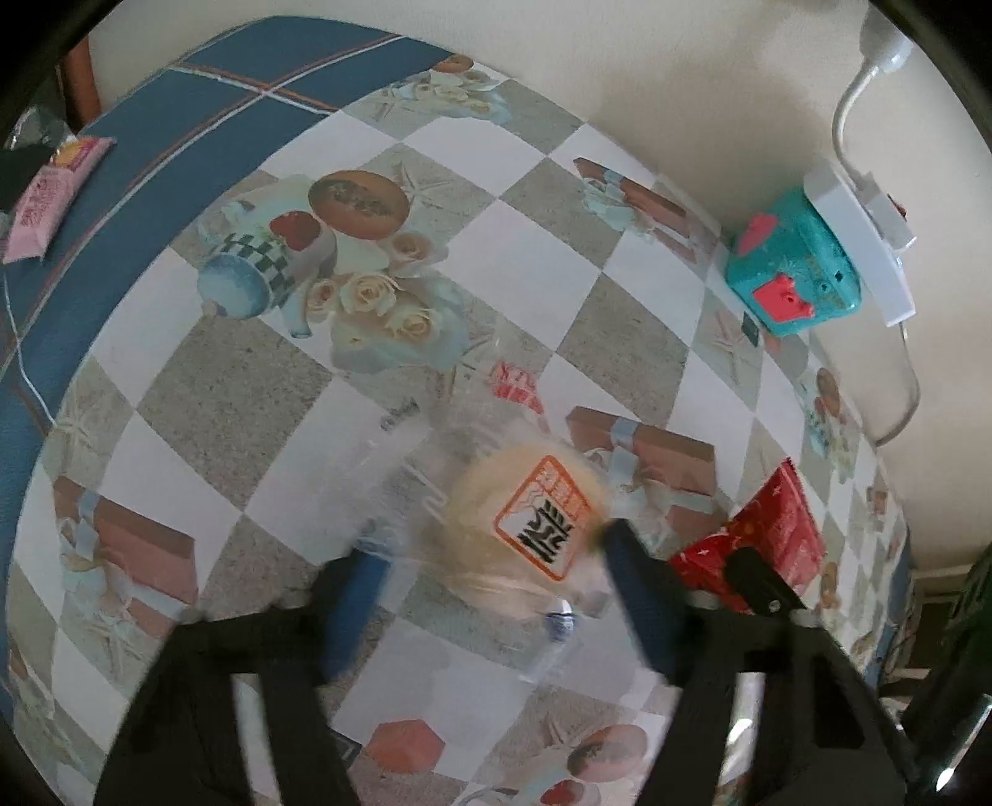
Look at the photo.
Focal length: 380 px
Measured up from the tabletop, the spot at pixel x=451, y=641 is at 0.0 centimeters.
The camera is 13.7 centimeters above the tabletop.
